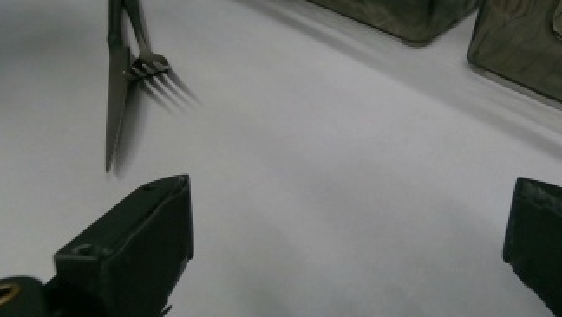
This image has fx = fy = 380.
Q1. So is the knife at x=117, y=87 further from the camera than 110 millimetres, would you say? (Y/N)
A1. Y

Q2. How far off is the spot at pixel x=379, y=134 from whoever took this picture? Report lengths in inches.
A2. about 7.0 inches

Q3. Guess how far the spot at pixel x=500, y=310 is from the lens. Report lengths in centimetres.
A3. about 11.7 centimetres

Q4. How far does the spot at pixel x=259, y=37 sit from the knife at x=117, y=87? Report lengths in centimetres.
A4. about 9.3 centimetres

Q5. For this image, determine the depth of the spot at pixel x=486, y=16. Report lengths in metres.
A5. about 0.176 metres

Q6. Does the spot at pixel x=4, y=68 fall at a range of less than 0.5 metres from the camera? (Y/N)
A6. Y

